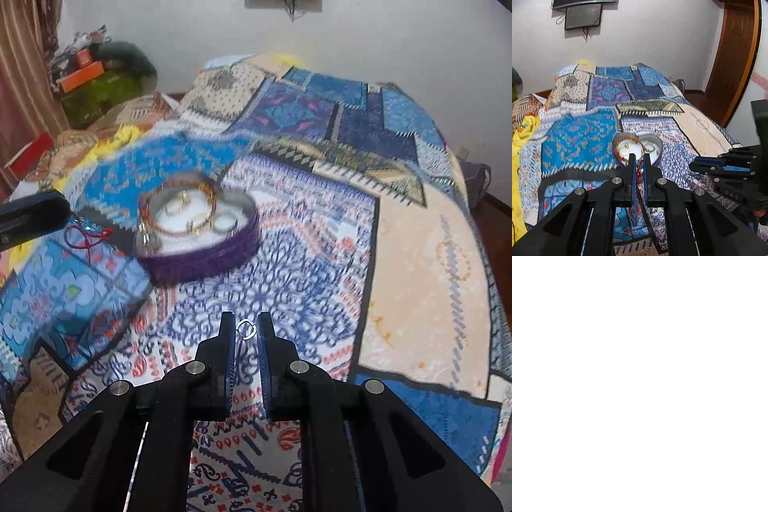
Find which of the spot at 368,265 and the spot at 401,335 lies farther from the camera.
the spot at 368,265

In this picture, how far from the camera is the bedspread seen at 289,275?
approximately 18.6 cm

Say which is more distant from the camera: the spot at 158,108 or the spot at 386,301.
the spot at 158,108

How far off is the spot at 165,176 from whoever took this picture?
approximately 27.6 cm

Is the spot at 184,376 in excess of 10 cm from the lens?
no

